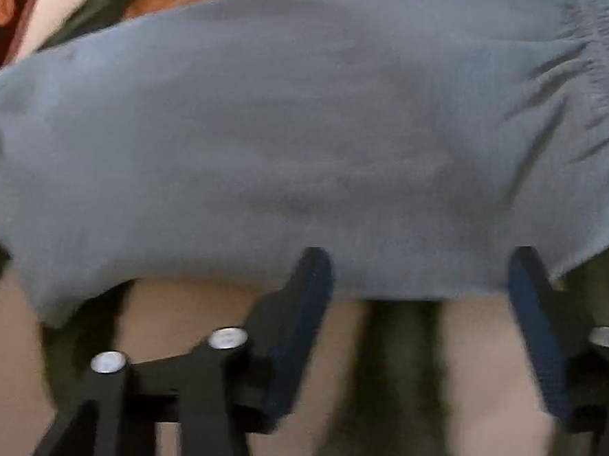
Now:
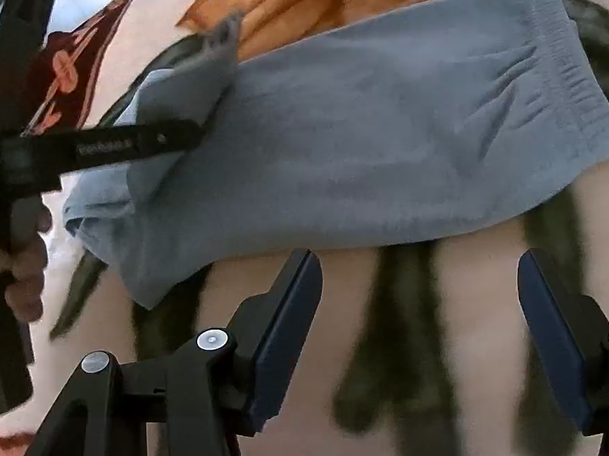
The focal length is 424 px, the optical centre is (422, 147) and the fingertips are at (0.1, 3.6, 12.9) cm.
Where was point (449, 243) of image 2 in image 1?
[461, 303]
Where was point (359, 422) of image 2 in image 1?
out of view
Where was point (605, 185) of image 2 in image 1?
out of view
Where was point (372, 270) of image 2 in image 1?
[354, 328]
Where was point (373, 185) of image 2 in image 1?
[355, 204]
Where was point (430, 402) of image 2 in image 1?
out of view
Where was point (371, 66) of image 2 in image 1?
[356, 33]
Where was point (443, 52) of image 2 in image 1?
[457, 28]
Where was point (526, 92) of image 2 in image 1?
[583, 106]
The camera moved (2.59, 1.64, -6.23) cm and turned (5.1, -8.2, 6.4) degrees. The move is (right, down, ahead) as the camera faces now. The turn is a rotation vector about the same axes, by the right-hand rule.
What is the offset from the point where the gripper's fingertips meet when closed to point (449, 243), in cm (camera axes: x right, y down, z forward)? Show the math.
In image 1: (461, 303)
Lens distortion: small
Corrected for the turn = (461, 303) rotated by (-5.1, 8.2, -6.4) degrees = (547, 343)
Shift in y = 343 - 243 = 100 px
Pixels from centre = 343 - 147 = 196 px
Depth = (focal length * move down - pixels from centre * move ahead) / shift = (424 * 1.64 - 196 * (-6.23)) / 100 = (695.36 - (-1221.08)) / 100 = 1916.44 / 100 = 19.2 cm
Right of the camera = (x - centre x) * depth / focal length = (449 - 422) * 19.2 / 424 = 1.2 cm
Down from the camera = (y - centre y) * depth / focal length = (243 - 147) * 19.2 / 424 = 4.3 cm
From the fingertips = (right, down, depth) - fingertips = (1.2, 4.3, 19.2) - (0.1, 3.6, 12.9) = (1.1, 0.7, 6.3) cm
Between the fingers? no
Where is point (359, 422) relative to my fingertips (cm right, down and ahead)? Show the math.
In image 1: out of view, so can't triangulate
Estimated depth ~ 15.9 cm
Right of the camera ~ -2.8 cm
Down from the camera ~ 12.3 cm
From the fingertips = (right, down, depth) - fingertips = (-2.8, 12.3, 15.9) - (0.1, 3.6, 12.9) = (-2.9, 8.7, 3.0) cm
Between the fingers? no
